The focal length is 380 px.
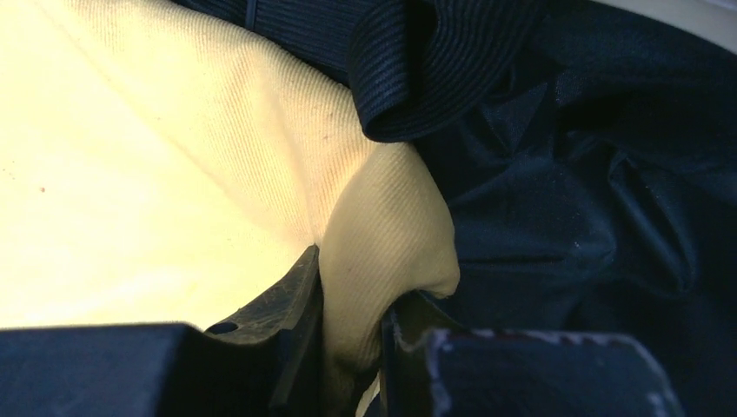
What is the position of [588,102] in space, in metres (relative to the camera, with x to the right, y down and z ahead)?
(0.067, -0.033, 0.112)

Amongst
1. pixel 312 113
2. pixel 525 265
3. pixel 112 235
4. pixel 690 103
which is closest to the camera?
pixel 690 103

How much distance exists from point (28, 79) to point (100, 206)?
0.195ft

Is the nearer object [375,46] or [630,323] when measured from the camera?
[375,46]

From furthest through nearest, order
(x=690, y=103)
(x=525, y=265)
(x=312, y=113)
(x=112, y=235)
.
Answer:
1. (x=112, y=235)
2. (x=525, y=265)
3. (x=312, y=113)
4. (x=690, y=103)

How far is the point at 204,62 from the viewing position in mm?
126

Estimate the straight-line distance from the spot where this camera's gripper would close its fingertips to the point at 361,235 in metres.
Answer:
0.049

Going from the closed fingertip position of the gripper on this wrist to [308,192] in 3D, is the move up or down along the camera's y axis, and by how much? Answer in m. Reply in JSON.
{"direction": "up", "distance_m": 0.024}

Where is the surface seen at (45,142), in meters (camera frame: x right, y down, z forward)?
(-0.148, -0.033, 0.172)

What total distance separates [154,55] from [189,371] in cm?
13.5

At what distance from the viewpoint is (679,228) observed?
0.118m

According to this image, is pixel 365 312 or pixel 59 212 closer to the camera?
pixel 365 312

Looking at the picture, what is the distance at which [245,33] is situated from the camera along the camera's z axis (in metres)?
0.124

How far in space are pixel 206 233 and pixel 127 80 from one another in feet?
0.218

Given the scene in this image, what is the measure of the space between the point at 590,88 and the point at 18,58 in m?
0.215

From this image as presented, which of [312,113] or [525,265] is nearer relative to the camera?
[312,113]

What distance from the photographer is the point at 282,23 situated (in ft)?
0.396

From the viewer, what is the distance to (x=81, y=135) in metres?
0.164

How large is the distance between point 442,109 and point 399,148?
0.021 metres

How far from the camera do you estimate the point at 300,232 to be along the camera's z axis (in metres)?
0.138

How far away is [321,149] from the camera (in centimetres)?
12.0

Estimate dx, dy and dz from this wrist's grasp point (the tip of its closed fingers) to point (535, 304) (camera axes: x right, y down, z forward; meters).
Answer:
(0.076, 0.021, 0.006)

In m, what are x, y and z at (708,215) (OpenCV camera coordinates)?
(0.099, 0.001, 0.107)

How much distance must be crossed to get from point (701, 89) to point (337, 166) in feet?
0.294

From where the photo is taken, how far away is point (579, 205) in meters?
0.133

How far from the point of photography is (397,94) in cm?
9.3

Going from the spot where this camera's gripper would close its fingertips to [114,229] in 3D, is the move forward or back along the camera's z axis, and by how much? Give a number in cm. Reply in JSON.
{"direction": "forward", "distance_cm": 3.2}
